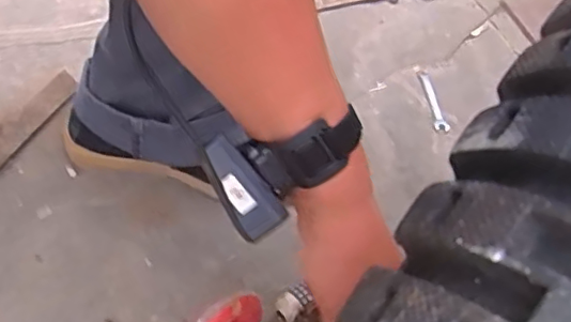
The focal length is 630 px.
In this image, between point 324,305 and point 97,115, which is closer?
point 324,305

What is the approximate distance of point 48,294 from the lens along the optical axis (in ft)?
2.007

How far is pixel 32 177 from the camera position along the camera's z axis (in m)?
0.684

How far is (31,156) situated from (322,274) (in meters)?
0.408

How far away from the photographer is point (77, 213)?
669mm

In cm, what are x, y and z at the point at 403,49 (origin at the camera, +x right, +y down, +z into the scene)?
(16.1, -15.0, 83.7)

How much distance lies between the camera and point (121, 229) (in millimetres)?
662

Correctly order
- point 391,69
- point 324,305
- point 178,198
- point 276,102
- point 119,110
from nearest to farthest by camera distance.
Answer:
1. point 276,102
2. point 324,305
3. point 119,110
4. point 178,198
5. point 391,69

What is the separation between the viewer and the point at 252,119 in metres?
0.389

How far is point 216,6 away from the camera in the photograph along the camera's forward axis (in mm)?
346

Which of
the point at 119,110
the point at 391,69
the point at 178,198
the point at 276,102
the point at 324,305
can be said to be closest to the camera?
the point at 276,102

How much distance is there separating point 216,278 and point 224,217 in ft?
0.237

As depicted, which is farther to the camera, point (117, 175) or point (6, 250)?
point (117, 175)

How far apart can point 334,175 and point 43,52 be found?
1.806 ft

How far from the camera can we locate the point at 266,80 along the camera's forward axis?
1.198ft

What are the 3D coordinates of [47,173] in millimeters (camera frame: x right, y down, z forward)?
(-253, 14, 690)

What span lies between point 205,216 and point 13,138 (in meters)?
0.226

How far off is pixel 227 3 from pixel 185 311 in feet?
1.144

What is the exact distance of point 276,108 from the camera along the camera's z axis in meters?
0.373

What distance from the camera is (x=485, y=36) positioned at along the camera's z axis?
0.863 meters

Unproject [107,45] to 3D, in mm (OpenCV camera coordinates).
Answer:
(-162, -106, 587)

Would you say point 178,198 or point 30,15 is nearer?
point 178,198

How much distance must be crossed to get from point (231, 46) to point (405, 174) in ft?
1.302
